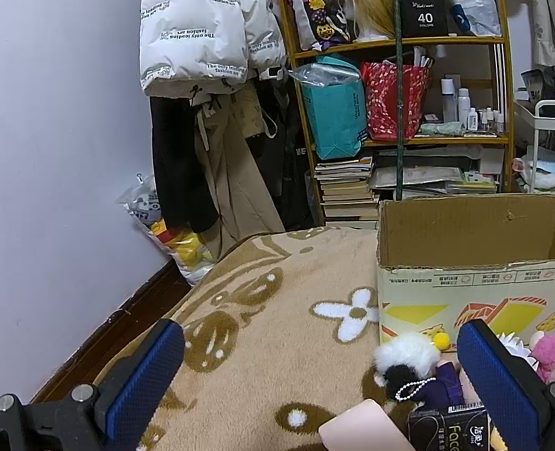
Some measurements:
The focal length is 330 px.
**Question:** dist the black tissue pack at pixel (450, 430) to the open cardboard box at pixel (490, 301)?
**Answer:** 12.0 cm.

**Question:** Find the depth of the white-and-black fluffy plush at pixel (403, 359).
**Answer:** 24.6 cm.

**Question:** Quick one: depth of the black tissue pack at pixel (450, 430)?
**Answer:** 18.5 cm.

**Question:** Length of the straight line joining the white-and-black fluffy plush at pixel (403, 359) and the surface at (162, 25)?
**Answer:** 83.9 cm.

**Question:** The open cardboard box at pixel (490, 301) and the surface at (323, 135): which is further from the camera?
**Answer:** The surface at (323, 135).

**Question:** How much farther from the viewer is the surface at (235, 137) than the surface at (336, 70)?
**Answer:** 15.8 cm.

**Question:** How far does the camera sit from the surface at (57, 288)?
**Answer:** 89.8 cm.

